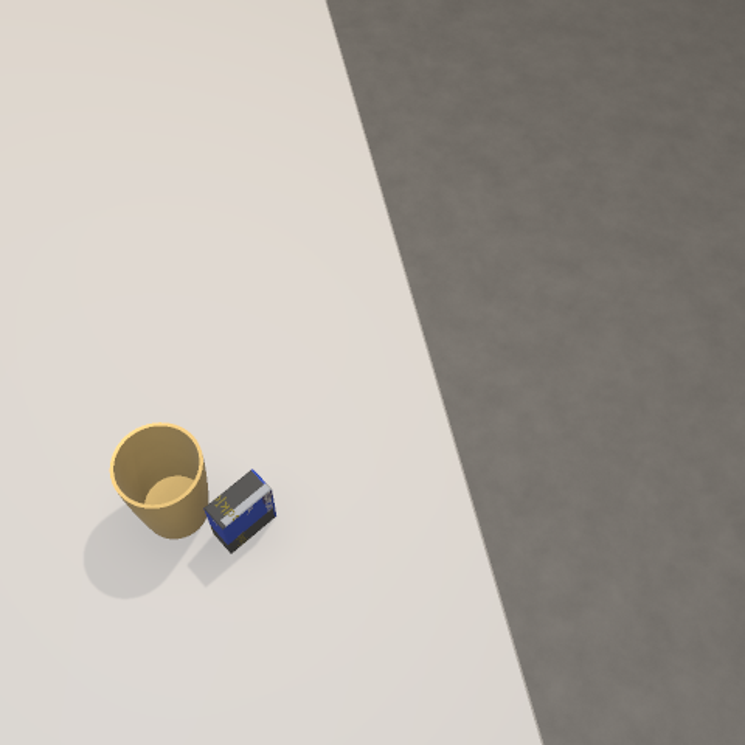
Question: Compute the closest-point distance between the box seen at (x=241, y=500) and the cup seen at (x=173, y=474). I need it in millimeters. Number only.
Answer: 6

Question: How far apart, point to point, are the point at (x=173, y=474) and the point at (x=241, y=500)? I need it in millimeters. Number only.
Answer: 86

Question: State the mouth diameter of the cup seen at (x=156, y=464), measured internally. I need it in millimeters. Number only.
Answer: 59

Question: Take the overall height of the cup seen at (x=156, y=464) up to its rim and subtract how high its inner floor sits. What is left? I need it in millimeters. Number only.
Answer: 80

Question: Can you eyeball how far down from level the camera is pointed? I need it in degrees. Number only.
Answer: 62

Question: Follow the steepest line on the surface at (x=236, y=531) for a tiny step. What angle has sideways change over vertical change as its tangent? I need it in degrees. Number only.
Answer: 0

